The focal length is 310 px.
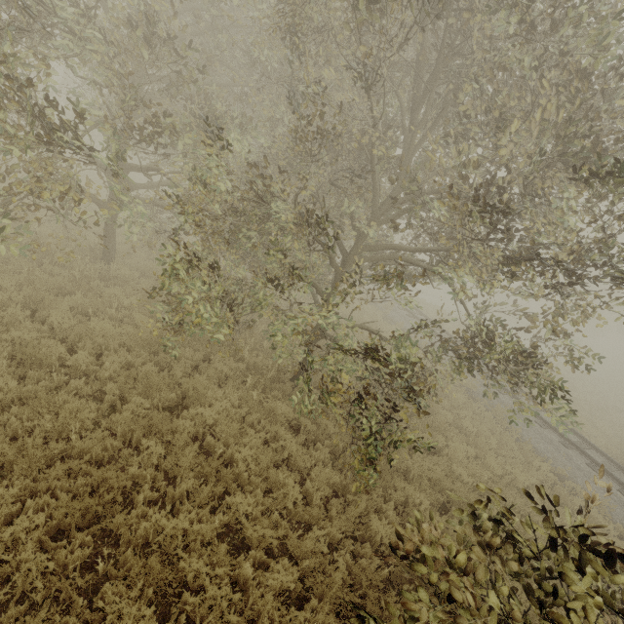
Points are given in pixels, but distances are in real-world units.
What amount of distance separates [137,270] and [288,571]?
1070 centimetres

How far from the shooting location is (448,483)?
7398 mm

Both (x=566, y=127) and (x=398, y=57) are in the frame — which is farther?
(x=398, y=57)

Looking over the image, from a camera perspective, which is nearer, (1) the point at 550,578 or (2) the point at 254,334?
(1) the point at 550,578

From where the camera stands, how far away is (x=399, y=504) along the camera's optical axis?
6910 mm

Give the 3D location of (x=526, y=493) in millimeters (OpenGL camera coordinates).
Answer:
(2382, -2024, -3473)

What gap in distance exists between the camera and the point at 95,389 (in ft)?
20.9

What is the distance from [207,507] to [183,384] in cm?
253

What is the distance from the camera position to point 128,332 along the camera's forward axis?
26.6 ft

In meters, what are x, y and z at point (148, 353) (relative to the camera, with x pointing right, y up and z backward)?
(-4.02, -1.02, -7.68)

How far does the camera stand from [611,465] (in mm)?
11875

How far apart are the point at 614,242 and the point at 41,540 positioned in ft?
27.0

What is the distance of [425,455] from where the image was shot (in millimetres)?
8422

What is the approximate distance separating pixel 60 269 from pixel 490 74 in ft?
36.7

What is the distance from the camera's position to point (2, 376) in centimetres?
577

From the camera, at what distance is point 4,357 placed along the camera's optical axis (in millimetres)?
6086

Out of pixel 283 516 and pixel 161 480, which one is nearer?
pixel 161 480

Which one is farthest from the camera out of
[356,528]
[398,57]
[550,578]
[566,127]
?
[398,57]

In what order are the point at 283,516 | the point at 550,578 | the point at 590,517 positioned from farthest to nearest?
the point at 590,517, the point at 283,516, the point at 550,578

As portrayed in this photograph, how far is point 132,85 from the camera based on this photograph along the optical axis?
5.64 metres

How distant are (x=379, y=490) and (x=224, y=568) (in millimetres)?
4032
